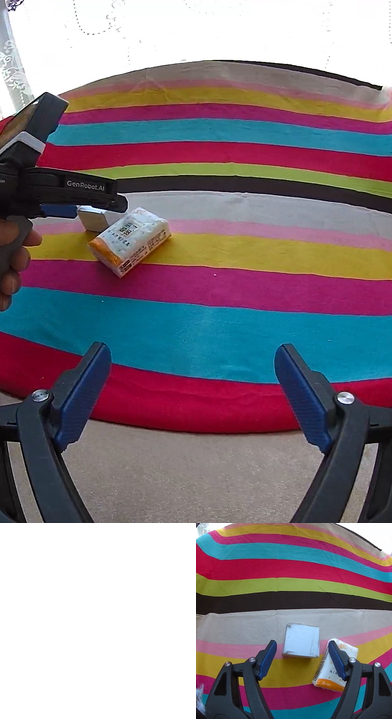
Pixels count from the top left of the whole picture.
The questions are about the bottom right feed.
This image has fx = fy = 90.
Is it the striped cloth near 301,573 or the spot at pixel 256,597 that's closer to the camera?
Going with the spot at pixel 256,597.

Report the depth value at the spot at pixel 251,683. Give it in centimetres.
I'd estimate 4.9 cm.

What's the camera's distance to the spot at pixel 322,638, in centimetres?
It's 14.8 cm away.

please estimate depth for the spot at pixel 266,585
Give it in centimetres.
Roughly 18.3 cm from the viewpoint.

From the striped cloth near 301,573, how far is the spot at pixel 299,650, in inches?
That's roughly 7.3 in.

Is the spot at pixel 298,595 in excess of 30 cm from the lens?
no

